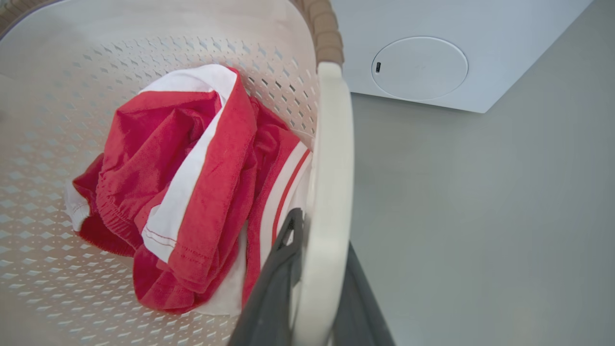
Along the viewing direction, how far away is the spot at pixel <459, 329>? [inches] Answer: 10.0 inches
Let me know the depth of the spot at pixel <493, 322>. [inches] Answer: 9.8 inches
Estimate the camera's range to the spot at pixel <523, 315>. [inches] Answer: 9.5 inches
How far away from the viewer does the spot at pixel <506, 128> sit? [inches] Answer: 10.9 inches
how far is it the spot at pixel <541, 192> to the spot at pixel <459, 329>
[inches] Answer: 7.1 inches
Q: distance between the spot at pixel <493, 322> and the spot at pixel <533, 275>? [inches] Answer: 2.6 inches
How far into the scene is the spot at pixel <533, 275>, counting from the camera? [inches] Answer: 9.7 inches
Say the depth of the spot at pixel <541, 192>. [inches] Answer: 10.3 inches
